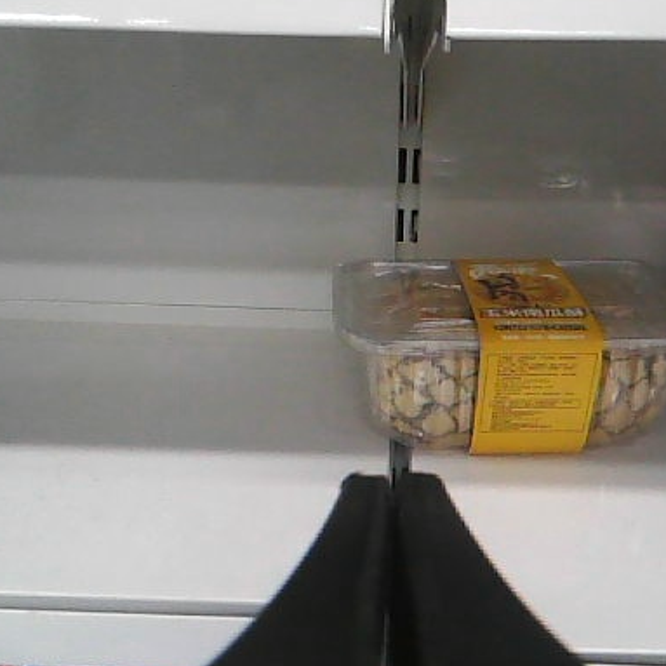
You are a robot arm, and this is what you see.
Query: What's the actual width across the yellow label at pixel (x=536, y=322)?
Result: 0.073 metres.
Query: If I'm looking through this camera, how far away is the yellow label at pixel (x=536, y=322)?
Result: 0.520 metres.
